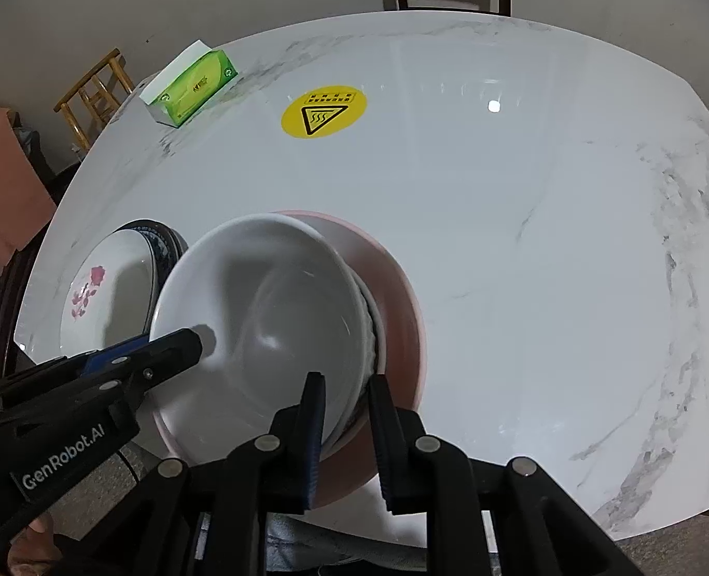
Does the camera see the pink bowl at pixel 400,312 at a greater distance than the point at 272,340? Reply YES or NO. NO.
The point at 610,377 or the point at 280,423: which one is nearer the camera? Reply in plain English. It looks like the point at 280,423 is nearer.
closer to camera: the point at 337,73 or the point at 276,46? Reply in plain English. Going with the point at 337,73.
